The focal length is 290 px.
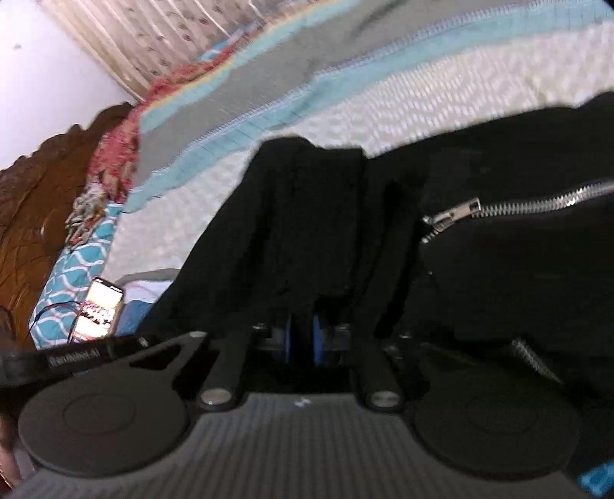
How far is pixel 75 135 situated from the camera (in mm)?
950

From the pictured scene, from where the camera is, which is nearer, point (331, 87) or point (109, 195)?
point (331, 87)

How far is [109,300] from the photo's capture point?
0.45m

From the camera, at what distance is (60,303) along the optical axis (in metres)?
0.61

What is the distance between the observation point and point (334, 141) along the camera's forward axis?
319 mm

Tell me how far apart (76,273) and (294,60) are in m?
0.81

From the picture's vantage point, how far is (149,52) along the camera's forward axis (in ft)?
3.44

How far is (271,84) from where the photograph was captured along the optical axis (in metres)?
0.50

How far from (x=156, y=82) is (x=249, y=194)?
4.071 feet

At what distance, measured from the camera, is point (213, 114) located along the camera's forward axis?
589 mm

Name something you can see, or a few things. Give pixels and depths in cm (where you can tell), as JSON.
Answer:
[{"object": "bedspread", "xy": [383, 100], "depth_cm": 30.2}, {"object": "lit phone", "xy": [101, 311], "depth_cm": 43.3}, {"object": "teal wave-pattern cloth", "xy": [73, 275], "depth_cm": 65.2}, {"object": "carved brown wooden headboard", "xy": [34, 199]}, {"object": "silver zipper", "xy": [510, 207]}, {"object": "curtain", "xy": [154, 38], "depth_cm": 98.8}]

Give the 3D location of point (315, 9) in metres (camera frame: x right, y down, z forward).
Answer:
(0.030, -0.560, 0.497)

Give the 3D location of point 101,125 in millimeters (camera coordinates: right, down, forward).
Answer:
(-1001, -613, 1073)

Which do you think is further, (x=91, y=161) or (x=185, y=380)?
(x=91, y=161)

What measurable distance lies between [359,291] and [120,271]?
56.5 cm

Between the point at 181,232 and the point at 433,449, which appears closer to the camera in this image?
the point at 433,449

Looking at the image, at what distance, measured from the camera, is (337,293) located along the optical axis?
14.5cm

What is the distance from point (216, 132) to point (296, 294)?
52.2 cm
